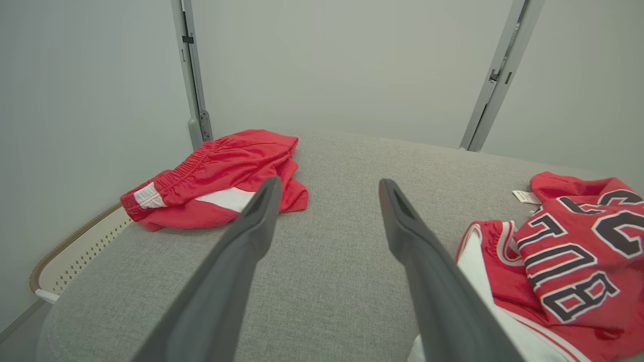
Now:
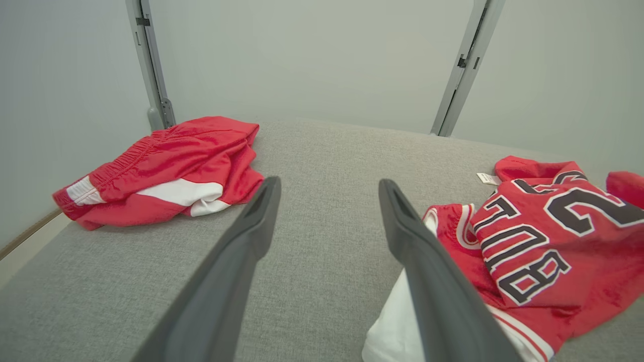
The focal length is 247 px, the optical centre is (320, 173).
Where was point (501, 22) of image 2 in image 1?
[535, 38]
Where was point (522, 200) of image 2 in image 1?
[569, 219]
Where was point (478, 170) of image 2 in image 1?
[514, 187]
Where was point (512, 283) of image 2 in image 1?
[557, 301]
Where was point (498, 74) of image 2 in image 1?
[532, 89]
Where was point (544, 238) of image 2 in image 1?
[592, 258]
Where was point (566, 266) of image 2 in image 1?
[614, 289]
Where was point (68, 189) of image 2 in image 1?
[135, 193]
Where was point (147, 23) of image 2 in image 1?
[191, 41]
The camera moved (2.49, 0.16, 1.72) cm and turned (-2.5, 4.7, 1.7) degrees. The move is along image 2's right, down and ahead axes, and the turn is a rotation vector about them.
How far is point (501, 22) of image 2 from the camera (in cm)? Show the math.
In image 1: (535, 38)
Lens distortion: too large to triangulate
Depth ≈ 67.2 cm
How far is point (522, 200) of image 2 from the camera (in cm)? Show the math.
In image 1: (569, 219)
Lens distortion: too large to triangulate
Depth ≈ 22.0 cm
